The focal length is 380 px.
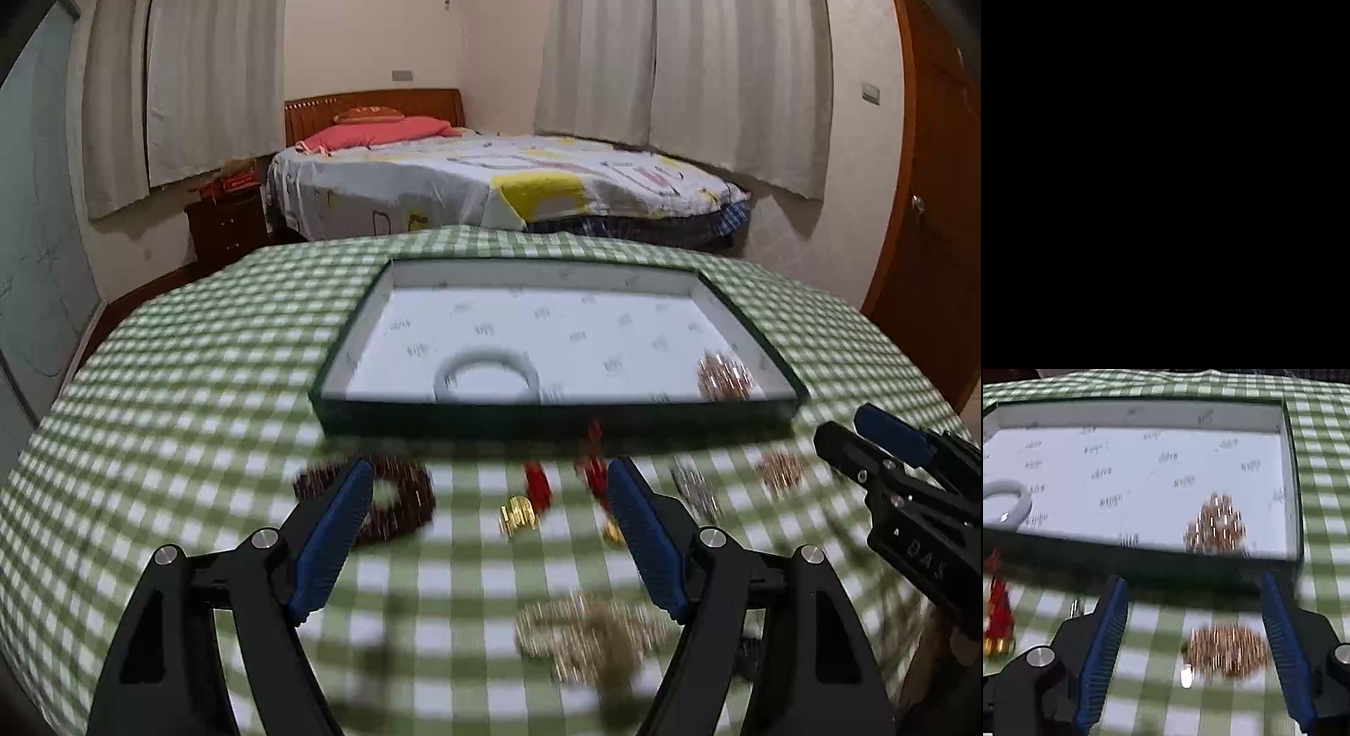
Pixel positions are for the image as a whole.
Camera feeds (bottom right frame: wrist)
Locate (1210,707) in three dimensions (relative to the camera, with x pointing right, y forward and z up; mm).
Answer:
(19, 163, -72)

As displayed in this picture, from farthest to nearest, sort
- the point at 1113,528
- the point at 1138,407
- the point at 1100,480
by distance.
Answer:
the point at 1138,407 → the point at 1100,480 → the point at 1113,528

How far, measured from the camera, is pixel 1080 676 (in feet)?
0.259

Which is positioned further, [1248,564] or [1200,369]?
[1200,369]

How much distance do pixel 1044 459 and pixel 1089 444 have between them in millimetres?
47

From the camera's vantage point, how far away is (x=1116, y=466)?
0.319m

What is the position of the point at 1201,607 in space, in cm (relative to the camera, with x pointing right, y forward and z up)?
(1.9, 20.6, -3.1)

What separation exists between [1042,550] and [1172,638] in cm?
9.1

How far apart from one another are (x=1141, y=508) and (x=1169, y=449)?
8.8 cm

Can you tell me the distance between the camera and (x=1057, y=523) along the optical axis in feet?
0.879

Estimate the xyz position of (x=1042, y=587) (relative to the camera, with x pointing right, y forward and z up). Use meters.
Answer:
(-0.077, 0.225, -0.023)

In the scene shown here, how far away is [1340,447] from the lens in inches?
12.55

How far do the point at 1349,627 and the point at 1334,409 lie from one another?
0.955 ft

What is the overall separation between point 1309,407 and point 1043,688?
404mm

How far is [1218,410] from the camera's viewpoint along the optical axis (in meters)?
0.340

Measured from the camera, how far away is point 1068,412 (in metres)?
0.376

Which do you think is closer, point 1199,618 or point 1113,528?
point 1199,618

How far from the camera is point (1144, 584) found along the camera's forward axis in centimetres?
21.7

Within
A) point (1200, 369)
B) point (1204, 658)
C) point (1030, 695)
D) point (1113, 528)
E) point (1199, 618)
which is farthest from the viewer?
point (1200, 369)

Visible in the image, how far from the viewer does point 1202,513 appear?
9.71 inches

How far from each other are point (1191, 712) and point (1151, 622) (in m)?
0.057

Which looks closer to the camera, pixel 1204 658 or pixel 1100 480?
pixel 1204 658

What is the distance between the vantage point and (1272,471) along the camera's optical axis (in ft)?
0.966
